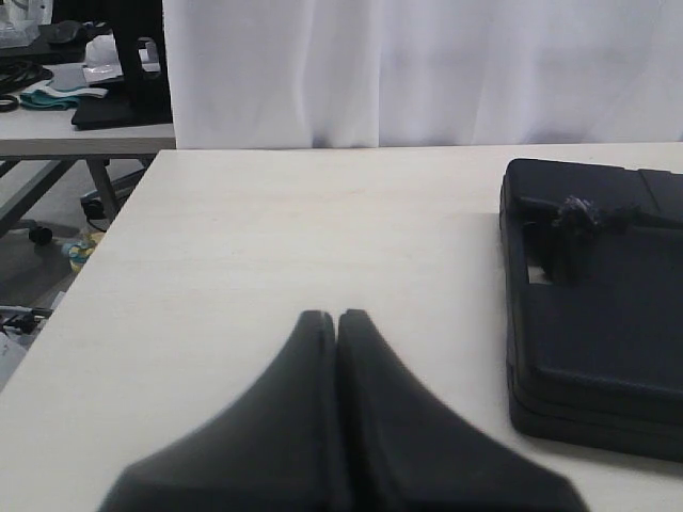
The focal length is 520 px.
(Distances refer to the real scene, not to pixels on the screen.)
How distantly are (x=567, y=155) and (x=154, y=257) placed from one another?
0.508 metres

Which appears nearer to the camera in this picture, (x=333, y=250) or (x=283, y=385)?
(x=283, y=385)

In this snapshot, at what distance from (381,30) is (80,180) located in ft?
7.177

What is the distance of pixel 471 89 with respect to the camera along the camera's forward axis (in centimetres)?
66.1

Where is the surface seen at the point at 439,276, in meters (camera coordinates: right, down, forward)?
(0.086, 0.038, 0.454)

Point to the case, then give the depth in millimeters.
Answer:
(599, 340), 304 millimeters

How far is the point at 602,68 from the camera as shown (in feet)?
2.169

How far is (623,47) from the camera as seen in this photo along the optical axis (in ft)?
2.117

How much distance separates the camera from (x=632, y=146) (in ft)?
2.264

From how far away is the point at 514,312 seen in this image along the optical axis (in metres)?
0.341

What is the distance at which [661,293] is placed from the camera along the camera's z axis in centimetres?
33.6

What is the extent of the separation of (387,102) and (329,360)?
0.602 metres

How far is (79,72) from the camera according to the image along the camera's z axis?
97.1 cm

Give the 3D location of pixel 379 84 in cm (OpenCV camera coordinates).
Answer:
(4.9, -18.1, 64.6)

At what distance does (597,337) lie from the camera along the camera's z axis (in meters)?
0.305

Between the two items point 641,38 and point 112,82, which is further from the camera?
point 112,82

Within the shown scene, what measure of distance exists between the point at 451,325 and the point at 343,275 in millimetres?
105

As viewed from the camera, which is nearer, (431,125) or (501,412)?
(501,412)
